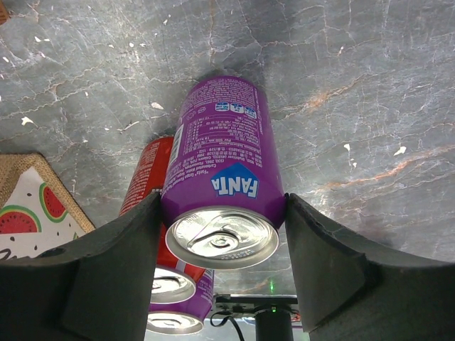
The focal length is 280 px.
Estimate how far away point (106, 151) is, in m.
0.246
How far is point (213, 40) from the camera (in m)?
0.177
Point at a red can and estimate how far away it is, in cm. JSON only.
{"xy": [175, 278], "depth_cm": 15.9}
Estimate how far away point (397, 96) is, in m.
0.202
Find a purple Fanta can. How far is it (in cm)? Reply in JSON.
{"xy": [223, 202], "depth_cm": 11.6}
